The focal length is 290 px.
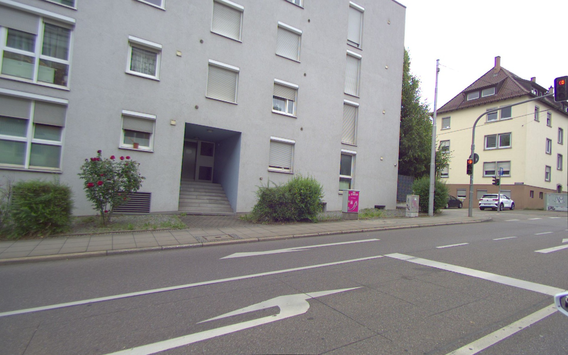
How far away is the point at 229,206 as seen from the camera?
13508 millimetres

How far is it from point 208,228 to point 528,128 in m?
35.2

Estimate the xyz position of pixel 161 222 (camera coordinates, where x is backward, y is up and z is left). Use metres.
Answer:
(-9.78, -1.39, 4.20)

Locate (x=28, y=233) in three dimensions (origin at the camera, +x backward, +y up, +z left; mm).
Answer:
(-7514, -1334, 6657)

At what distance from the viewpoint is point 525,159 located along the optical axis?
29635 millimetres

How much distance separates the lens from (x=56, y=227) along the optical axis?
7.94 metres

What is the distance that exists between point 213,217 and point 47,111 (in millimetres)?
6583

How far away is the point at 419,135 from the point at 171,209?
1632cm

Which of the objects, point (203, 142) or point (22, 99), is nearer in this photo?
point (22, 99)

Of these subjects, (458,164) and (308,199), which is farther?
(458,164)

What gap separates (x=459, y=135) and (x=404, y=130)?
64.2 feet

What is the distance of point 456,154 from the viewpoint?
35.0m

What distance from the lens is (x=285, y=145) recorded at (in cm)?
1468

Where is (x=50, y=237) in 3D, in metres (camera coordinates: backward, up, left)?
(-7.42, -1.41, 6.02)

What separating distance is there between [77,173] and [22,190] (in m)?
1.44

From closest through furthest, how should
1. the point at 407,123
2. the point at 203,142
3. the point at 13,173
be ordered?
the point at 13,173 → the point at 203,142 → the point at 407,123

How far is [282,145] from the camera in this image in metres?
14.6

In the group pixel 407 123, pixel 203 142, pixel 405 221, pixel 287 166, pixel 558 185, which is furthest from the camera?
pixel 558 185

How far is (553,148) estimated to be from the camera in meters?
33.4

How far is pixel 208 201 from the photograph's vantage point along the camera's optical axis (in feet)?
44.0

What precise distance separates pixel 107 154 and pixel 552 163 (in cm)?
4343

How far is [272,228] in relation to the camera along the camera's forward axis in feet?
31.9

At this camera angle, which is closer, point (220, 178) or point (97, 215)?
point (97, 215)
